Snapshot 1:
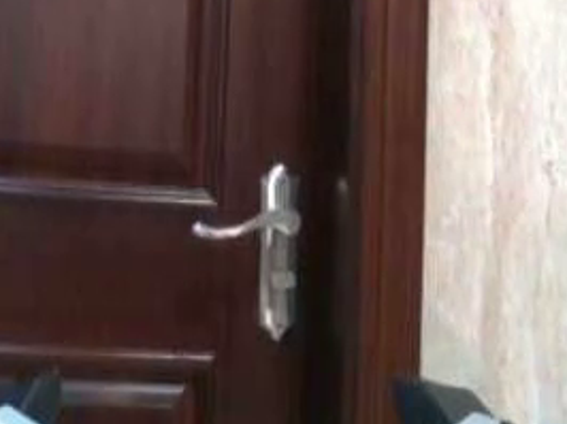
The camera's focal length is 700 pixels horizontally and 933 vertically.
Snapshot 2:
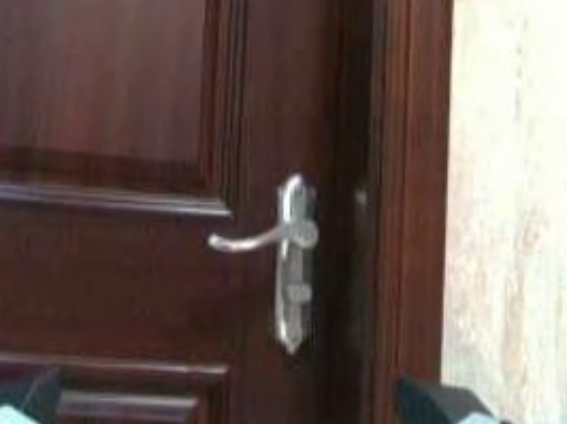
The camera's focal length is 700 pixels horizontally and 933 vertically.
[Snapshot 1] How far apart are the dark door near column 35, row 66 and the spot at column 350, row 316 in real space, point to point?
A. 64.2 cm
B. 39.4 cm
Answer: B.
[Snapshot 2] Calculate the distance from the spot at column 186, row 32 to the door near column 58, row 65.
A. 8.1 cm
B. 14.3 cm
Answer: B.
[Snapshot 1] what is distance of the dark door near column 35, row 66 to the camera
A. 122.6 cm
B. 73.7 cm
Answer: B.
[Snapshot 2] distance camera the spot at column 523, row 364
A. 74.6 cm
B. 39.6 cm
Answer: A.
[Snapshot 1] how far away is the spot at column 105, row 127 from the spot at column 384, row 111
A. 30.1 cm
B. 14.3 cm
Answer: A.
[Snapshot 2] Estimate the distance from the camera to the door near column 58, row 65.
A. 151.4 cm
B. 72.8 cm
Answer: B.
